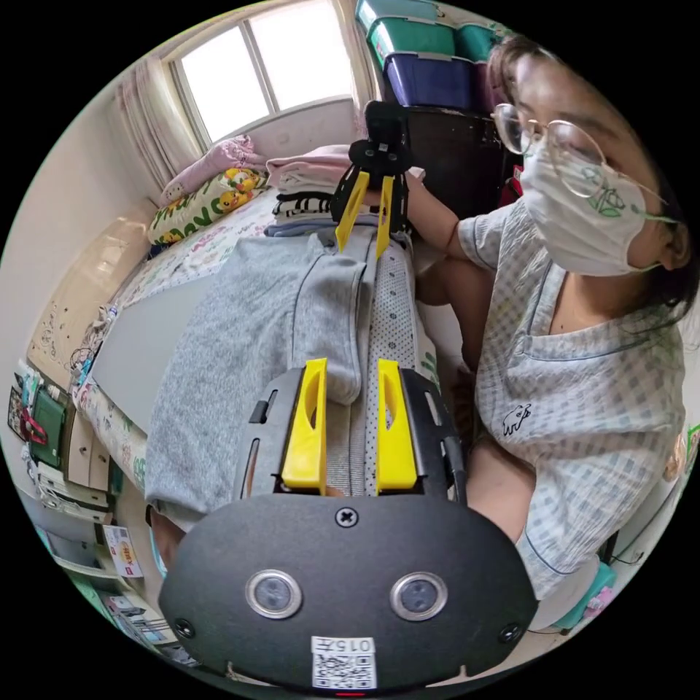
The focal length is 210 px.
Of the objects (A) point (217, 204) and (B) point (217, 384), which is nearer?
(B) point (217, 384)

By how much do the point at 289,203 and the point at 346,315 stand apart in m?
0.444

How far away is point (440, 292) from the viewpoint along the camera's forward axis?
21.68 inches

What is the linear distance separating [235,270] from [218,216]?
1121 mm

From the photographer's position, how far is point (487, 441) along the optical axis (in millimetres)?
395

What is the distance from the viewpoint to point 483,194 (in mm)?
778

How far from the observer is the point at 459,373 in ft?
2.288

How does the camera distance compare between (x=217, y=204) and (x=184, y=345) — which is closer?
(x=184, y=345)

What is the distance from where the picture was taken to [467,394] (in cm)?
64.5

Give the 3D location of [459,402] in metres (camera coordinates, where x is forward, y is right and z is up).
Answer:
(0.641, 0.368, -0.158)

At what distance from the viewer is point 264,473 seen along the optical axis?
61mm

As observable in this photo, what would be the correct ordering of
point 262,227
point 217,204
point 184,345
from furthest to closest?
1. point 217,204
2. point 262,227
3. point 184,345

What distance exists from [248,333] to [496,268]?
518mm

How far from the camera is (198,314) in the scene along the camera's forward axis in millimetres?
349

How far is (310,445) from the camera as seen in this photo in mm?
72

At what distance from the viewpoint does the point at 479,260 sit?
389 mm

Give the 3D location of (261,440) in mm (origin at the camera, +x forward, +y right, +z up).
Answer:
(73, -36, -33)

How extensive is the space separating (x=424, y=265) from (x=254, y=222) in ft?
2.364

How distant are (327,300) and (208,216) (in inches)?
58.17

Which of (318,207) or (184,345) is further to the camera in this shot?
(318,207)

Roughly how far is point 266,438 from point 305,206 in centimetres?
57.6

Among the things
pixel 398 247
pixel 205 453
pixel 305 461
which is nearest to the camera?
pixel 305 461

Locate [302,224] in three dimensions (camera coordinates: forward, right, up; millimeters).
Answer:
(480, -137, 359)
